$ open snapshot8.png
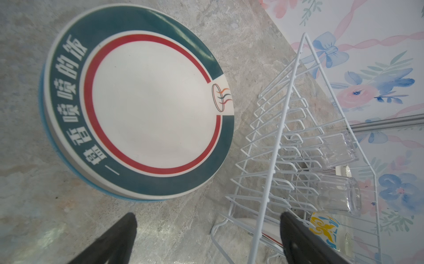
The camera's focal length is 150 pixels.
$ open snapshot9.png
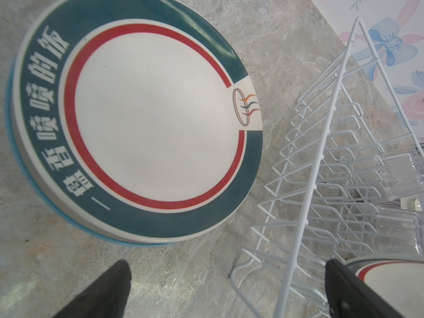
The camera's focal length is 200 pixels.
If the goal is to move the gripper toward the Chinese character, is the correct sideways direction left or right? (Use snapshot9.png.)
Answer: left
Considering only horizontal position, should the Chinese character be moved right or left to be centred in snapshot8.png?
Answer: right
